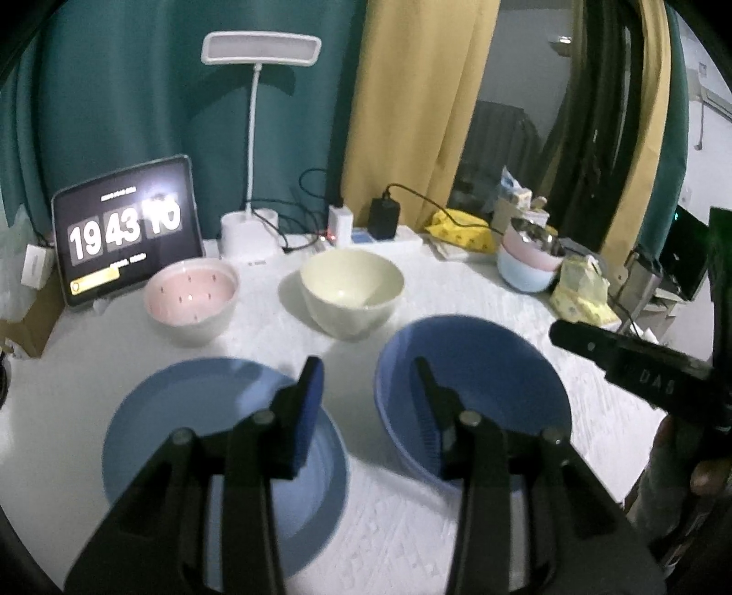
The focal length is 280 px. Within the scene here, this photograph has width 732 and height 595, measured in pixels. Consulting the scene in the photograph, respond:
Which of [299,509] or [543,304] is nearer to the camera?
[299,509]

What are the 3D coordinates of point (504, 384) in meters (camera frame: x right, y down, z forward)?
(0.139, 0.087, 0.240)

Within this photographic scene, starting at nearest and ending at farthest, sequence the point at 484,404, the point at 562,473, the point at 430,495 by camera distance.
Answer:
1. the point at 562,473
2. the point at 430,495
3. the point at 484,404

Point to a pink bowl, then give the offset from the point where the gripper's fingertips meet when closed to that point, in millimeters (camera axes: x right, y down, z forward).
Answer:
(192, 293), offset (-220, -37, 184)

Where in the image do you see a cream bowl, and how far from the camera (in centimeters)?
(352, 289), 37.6 centimeters

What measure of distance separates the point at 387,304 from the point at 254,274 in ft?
0.70

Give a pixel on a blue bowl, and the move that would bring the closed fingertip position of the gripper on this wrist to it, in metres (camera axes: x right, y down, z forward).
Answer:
[476,385], offset (0.114, 0.055, 0.125)

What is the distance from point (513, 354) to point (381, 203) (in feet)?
1.04

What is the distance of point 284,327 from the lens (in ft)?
1.06

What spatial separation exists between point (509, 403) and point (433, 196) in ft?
1.37

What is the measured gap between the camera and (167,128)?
0.31 m

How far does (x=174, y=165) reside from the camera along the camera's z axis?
1.055ft

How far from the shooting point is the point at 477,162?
0.83m

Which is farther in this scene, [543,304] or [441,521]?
[543,304]

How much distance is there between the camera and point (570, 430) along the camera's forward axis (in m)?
0.15

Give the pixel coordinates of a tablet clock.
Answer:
(124, 229)

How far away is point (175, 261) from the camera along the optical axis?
1.131 ft

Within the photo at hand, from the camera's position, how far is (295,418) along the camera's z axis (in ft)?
0.26

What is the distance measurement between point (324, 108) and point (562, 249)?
477 mm

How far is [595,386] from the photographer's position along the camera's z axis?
279 mm

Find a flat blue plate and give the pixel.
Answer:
(192, 426)

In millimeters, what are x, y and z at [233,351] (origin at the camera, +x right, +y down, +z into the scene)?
(-142, 61, 279)
